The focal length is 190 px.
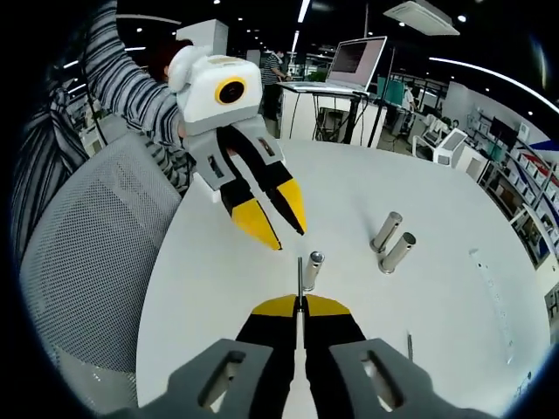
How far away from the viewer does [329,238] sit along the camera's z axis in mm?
259

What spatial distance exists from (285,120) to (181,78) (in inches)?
79.87

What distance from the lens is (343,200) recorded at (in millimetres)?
327

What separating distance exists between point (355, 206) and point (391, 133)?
168.32 inches

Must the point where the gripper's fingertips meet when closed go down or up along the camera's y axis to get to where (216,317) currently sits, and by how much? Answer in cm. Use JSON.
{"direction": "down", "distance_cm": 4.9}

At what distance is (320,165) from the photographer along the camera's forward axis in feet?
1.365

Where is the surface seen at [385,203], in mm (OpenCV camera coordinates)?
(189, -20, 335)

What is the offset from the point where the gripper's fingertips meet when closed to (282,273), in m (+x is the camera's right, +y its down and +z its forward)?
(-0.014, 0.010, 0.087)

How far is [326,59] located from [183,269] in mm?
5353

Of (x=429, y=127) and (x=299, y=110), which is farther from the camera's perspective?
(x=429, y=127)

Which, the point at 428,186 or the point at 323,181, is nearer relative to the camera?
the point at 323,181

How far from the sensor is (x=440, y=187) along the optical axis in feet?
1.440

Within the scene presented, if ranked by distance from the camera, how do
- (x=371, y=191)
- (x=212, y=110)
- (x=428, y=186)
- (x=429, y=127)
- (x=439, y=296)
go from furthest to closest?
(x=429, y=127)
(x=428, y=186)
(x=371, y=191)
(x=439, y=296)
(x=212, y=110)

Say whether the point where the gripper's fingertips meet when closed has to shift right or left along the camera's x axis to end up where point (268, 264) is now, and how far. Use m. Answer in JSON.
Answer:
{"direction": "left", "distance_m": 0.031}

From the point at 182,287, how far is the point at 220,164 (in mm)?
152

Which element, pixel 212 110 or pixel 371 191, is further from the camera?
pixel 371 191

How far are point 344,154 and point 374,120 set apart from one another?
1724mm

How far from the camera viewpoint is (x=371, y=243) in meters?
0.253

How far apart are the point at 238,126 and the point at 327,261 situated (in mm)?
192

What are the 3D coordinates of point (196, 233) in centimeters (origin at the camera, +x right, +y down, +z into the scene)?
(-13.6, 2.8, 24.2)

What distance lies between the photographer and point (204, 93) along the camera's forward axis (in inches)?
4.25

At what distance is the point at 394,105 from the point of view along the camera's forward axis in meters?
1.317

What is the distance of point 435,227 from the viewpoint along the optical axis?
29.8cm

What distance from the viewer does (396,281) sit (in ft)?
0.689

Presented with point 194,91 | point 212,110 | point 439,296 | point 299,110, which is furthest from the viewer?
point 299,110

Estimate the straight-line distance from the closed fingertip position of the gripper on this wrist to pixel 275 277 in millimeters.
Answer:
86

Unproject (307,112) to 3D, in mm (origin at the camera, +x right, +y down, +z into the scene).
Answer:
(185, -1105, 1787)
